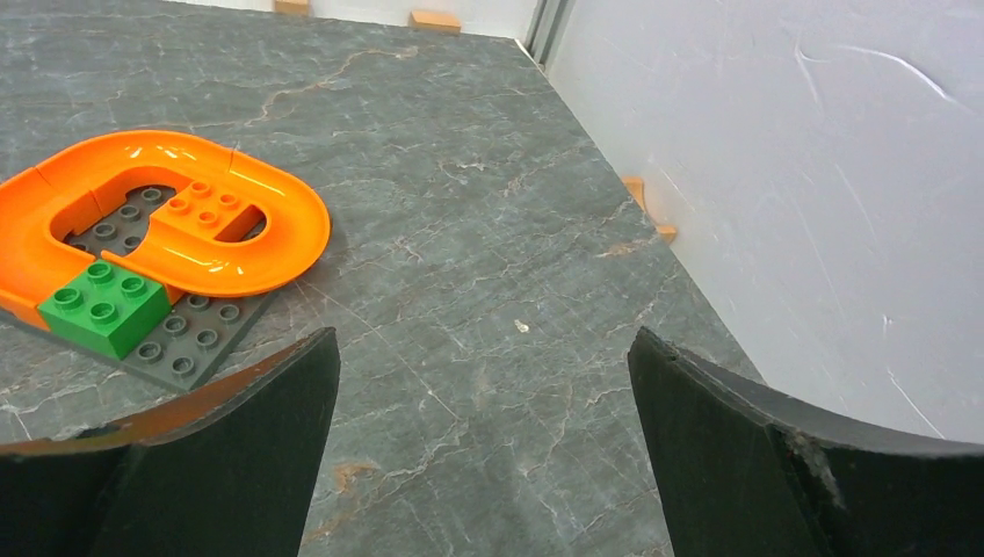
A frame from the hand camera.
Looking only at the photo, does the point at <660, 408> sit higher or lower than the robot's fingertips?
Lower.

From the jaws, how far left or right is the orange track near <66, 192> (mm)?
206 mm to the left.

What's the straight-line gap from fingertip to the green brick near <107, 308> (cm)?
Roughly 16.6 cm.

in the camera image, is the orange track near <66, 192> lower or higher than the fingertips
Higher.

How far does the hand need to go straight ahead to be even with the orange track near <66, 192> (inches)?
Roughly 4.2 in.

